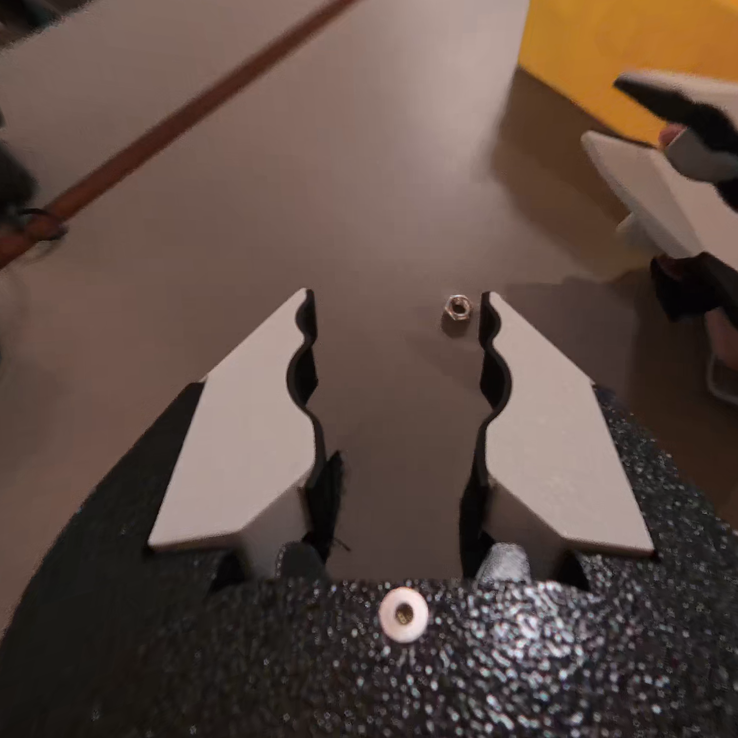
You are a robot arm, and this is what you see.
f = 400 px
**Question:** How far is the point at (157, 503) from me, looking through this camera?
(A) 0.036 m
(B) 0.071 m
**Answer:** (B)

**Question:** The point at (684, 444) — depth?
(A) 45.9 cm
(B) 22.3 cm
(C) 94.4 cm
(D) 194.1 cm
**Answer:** (B)

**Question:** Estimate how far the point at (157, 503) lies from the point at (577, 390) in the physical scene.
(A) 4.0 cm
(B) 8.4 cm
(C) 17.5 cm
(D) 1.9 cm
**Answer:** (B)

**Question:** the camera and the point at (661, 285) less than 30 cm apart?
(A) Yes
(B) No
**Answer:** (A)

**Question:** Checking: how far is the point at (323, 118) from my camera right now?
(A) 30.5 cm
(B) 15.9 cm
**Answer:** (A)

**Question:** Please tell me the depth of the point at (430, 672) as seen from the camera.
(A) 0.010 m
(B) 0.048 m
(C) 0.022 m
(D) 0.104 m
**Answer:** (B)

